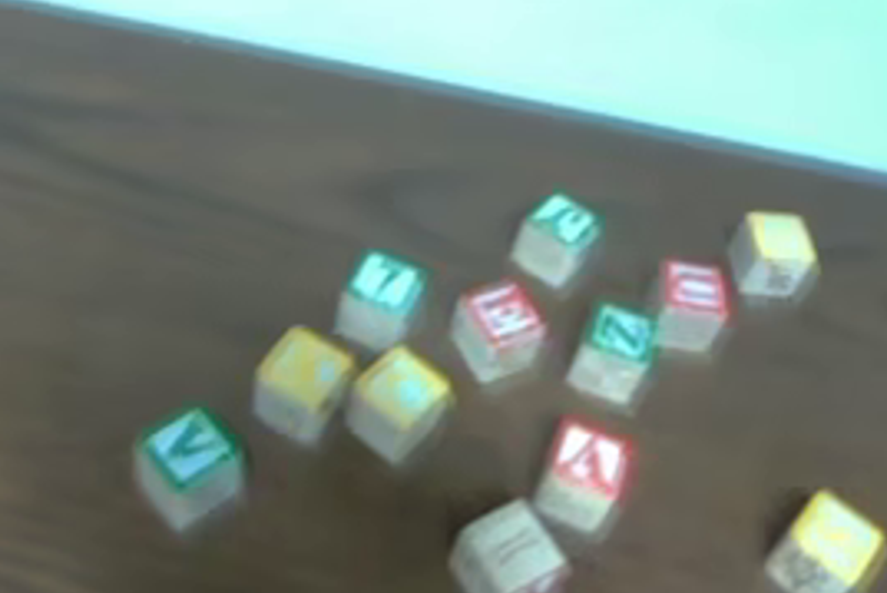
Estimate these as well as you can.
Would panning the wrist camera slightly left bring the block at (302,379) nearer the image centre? yes
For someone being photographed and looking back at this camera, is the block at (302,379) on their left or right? right
